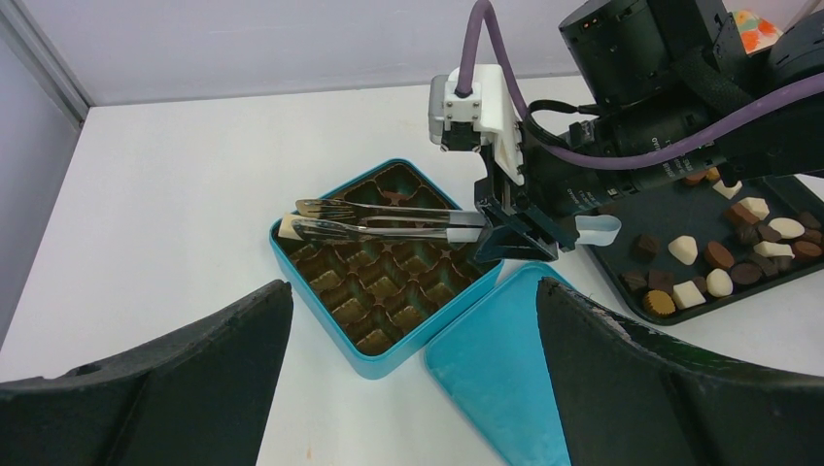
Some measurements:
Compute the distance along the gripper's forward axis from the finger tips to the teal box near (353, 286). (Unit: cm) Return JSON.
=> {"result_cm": 15.4}
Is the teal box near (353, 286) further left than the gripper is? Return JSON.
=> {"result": true}
